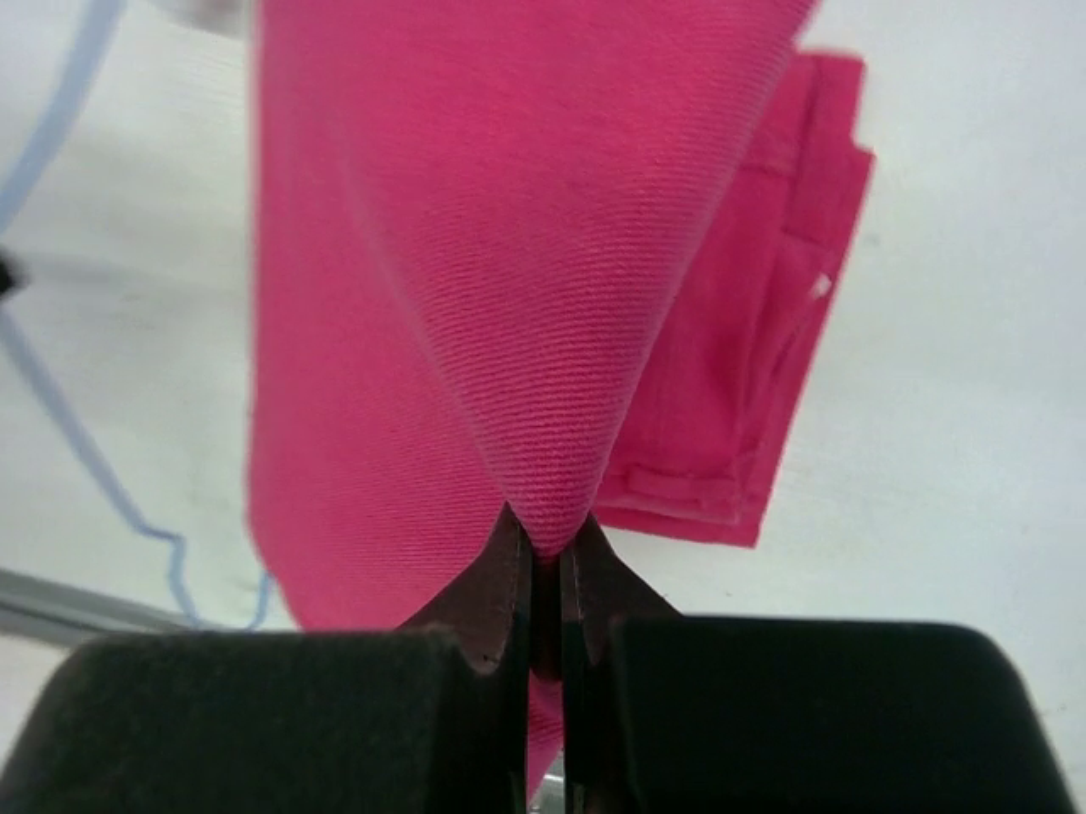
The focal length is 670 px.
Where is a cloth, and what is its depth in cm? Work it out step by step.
Position in the image: (699, 445)
Edges: (671, 534), (825, 54)
Span in the image = sqrt((825 - 671)**2 + (534 - 54)**2) = 504 px
Physical span ~ 23.3 cm
Depth = focal length * physical span / span in the image = 670 * 23.3 / 504 = 31.0 cm
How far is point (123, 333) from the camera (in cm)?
35.5
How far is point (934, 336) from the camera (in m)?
0.319
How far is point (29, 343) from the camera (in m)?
0.361
